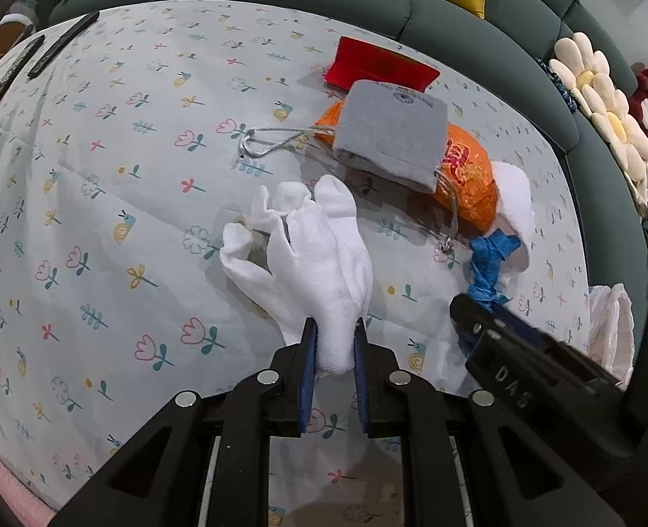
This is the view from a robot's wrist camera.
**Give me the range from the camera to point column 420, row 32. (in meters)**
0.465 meters

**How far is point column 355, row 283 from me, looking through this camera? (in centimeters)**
12.1 centimeters

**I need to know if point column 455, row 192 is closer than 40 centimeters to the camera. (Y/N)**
Y

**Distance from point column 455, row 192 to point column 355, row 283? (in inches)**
3.9 inches

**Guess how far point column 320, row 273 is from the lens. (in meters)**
0.112 meters

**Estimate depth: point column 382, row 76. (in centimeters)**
20.5 centimeters

